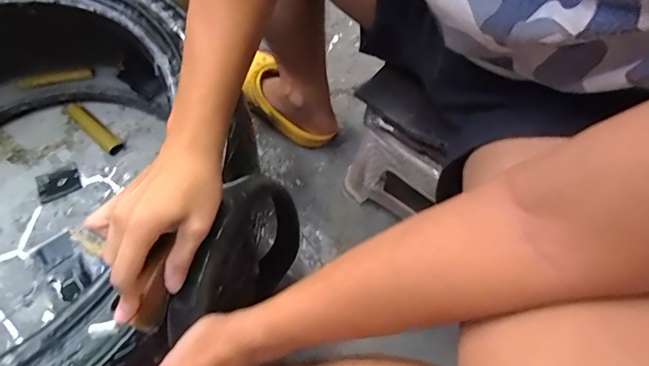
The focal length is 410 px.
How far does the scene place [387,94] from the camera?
51.6cm

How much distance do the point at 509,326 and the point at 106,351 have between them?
301 millimetres

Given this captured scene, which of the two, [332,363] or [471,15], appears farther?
[332,363]

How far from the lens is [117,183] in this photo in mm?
681

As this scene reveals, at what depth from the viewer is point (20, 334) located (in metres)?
0.54

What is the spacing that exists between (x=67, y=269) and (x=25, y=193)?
0.18 m

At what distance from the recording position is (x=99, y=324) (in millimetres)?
321

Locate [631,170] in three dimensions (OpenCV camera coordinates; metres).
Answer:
(0.116, -0.005, 0.178)

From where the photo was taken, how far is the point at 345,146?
0.72 m

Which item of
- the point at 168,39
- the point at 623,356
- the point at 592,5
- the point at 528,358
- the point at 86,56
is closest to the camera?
the point at 623,356

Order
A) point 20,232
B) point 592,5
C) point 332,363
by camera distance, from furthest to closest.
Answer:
point 20,232, point 332,363, point 592,5

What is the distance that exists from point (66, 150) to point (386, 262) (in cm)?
67.6

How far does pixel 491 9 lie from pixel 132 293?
12.25 inches

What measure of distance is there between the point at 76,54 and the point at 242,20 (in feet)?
1.82

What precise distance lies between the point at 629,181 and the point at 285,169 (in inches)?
21.72

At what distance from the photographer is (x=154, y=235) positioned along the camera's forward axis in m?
0.28

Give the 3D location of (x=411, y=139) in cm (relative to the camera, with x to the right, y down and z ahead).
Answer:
(9.7, -5.1, 50.4)

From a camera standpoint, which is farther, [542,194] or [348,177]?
[348,177]

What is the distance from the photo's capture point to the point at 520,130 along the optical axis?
35.6 centimetres

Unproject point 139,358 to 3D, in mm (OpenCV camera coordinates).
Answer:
(-165, 155, 347)

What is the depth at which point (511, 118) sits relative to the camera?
363 millimetres

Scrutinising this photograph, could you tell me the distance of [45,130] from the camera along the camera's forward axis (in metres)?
0.71

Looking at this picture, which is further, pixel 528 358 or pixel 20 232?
pixel 20 232
